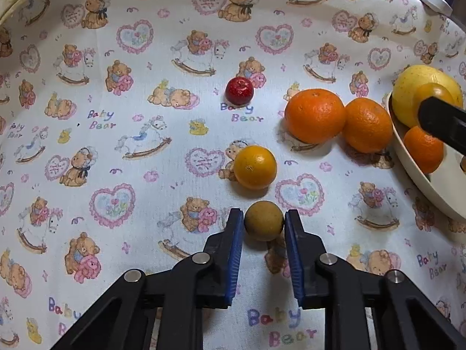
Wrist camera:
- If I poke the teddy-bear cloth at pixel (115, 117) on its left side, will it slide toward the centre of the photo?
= yes
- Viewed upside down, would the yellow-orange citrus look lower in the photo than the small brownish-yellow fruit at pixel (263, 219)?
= yes
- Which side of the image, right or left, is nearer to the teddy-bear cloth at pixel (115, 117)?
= left
